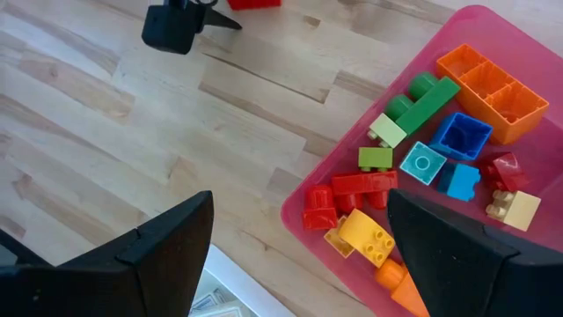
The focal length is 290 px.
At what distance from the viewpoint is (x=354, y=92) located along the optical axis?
32.1 centimetres

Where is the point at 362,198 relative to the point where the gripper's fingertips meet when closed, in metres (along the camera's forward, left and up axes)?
(0.192, -0.076, -0.025)

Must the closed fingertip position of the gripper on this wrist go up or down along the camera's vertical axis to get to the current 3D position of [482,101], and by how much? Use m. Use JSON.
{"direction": "up", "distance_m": 0.067}

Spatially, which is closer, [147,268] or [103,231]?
[147,268]

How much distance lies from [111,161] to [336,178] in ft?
1.010

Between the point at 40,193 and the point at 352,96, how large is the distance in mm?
464

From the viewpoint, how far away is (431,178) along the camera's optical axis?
27.7 centimetres

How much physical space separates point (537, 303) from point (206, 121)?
347 millimetres

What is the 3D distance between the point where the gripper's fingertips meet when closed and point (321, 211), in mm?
163

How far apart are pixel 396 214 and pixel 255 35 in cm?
30.8

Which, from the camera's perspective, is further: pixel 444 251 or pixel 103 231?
pixel 103 231

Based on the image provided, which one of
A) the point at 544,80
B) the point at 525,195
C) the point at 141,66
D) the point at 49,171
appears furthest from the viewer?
the point at 49,171

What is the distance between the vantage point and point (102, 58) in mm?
400

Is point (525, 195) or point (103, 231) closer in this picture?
point (525, 195)

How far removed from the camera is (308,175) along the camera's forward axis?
0.331 metres

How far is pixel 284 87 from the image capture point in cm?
33.9

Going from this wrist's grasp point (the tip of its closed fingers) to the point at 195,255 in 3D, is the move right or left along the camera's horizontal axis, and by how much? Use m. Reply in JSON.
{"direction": "left", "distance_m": 0.036}

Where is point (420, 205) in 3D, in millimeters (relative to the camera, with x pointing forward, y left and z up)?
(88, -43, -15)

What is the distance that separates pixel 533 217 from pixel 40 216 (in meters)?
0.621

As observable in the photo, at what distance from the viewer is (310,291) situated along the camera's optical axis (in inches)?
12.91

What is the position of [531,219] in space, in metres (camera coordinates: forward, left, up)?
(0.252, -0.223, -0.055)

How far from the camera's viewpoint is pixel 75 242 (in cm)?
40.4

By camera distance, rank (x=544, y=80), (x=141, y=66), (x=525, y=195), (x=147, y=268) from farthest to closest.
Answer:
(x=141, y=66) > (x=544, y=80) > (x=525, y=195) > (x=147, y=268)

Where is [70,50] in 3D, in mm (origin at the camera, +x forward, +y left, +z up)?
(413, 306, 155)

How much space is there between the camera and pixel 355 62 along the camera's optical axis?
0.321 meters

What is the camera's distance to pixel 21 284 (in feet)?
0.114

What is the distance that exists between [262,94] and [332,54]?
9.4 centimetres
